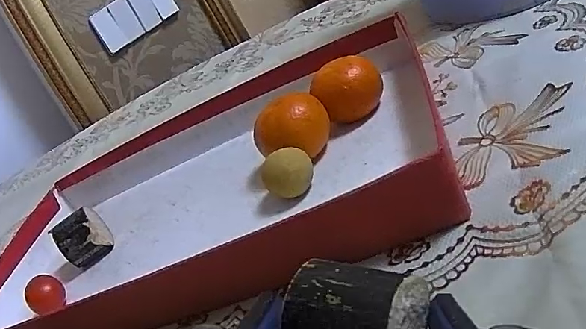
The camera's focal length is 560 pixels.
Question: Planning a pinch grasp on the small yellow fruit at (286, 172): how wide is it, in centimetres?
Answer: About 2.7 centimetres.

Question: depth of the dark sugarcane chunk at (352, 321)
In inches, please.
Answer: About 4.9 inches.

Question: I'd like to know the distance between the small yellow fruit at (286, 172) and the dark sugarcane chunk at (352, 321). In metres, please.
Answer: About 0.161 metres.

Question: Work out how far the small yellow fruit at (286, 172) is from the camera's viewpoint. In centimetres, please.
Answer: About 27.9 centimetres.

